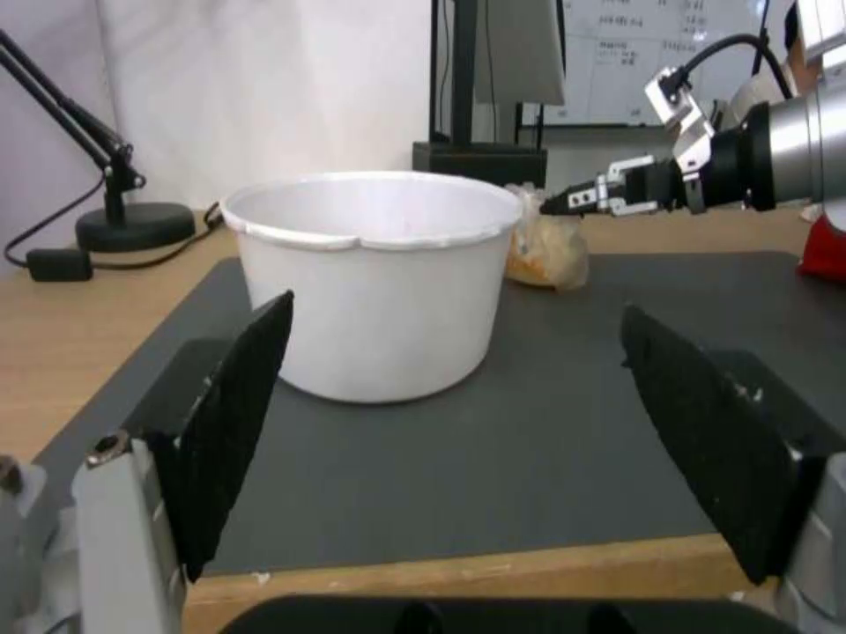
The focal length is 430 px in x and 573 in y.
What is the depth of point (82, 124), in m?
0.555
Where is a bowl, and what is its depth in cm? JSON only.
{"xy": [380, 273], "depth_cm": 24.5}
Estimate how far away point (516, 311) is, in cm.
41.7
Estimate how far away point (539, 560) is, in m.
0.196
